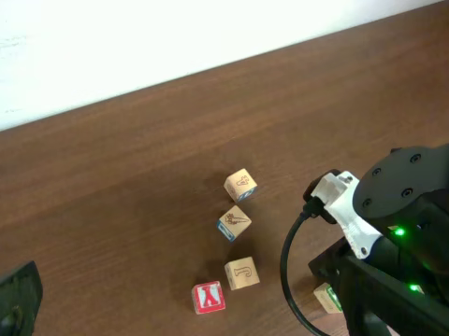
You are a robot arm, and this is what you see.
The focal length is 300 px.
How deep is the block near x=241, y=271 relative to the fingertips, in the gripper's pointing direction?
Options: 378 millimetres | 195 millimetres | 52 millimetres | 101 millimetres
195 millimetres
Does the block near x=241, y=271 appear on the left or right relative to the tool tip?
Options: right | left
right
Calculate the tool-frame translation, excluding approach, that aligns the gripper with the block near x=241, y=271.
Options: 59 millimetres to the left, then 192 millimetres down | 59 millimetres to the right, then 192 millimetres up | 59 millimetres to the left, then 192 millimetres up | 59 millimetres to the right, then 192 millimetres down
59 millimetres to the right, then 192 millimetres down
